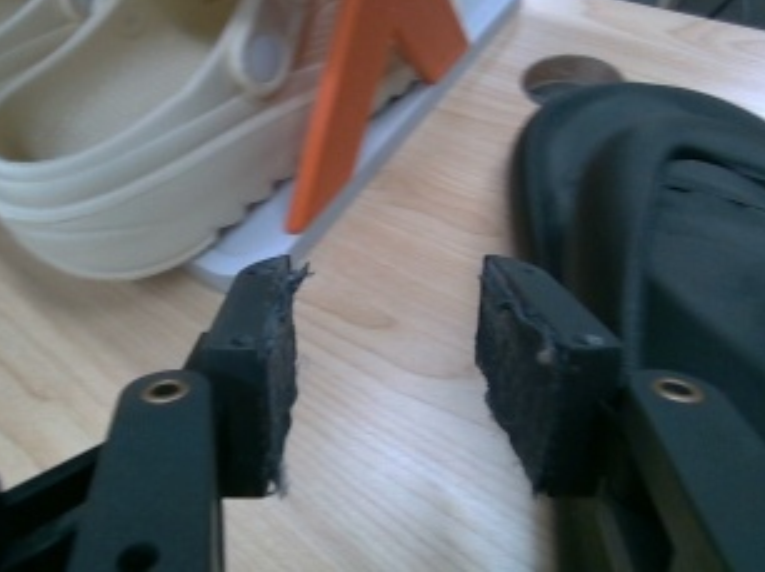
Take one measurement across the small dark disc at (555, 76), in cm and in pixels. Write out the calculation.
Actual size ~ 4.8 cm
Opposite edges: (521, 86), (608, 62)
Size in the image = sqrt((608 - 521)**2 + (86 - 62)**2) = 90 px
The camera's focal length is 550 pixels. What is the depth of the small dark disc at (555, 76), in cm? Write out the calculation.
Distance = focal length * actual size / size in the image = 550 * 4.8 / 90 = 29.3 cm
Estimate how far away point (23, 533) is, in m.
0.063
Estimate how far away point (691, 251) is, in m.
0.189
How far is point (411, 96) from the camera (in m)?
0.255
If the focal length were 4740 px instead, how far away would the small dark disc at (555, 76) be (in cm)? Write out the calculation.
Distance = focal length * actual size / size in the image = 4740 * 4.8 / 90 = 252.8 cm
